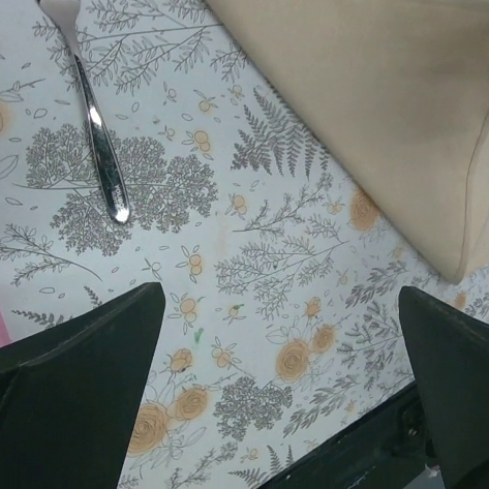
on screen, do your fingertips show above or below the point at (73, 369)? Above.
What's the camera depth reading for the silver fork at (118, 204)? 0.279 metres.
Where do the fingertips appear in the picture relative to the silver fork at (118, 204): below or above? Below.
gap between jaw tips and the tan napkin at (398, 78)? 0.364 metres.
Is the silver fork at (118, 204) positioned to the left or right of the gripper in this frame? Left.
